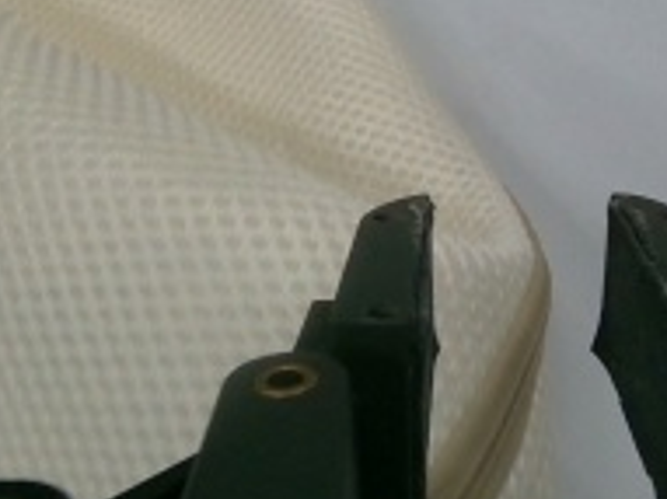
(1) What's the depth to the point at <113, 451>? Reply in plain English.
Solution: Close to 15.2 centimeters.
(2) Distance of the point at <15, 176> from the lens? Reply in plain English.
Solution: The camera is 17.3 centimeters from the point at <15, 176>.
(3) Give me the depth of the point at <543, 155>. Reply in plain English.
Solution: Close to 21.6 centimeters.
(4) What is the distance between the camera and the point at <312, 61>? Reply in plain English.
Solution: 21.2 centimeters, roughly.
